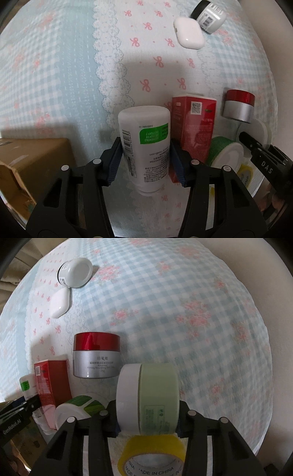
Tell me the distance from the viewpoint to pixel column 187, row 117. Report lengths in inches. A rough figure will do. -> The distance from the camera to pixel column 187, row 117 is 4 in.
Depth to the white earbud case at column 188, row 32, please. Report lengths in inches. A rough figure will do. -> From the lens, the white earbud case at column 188, row 32 is about 5 in away.
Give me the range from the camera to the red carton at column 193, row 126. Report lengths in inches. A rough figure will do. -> From where the picture was taken, the red carton at column 193, row 126 is about 4 in away.
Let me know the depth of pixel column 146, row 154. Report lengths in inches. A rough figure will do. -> Pixel column 146, row 154 sits 3 in from the camera.
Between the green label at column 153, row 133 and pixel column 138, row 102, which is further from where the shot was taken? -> Checking pixel column 138, row 102 against the green label at column 153, row 133, the farther from the camera turns out to be pixel column 138, row 102.
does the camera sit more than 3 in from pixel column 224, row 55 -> yes
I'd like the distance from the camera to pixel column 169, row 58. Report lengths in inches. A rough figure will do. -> Pixel column 169, row 58 has a depth from the camera of 5 in.
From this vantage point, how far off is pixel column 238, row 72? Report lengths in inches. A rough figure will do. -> From the viewpoint of this photo, pixel column 238, row 72 is 5 in away.
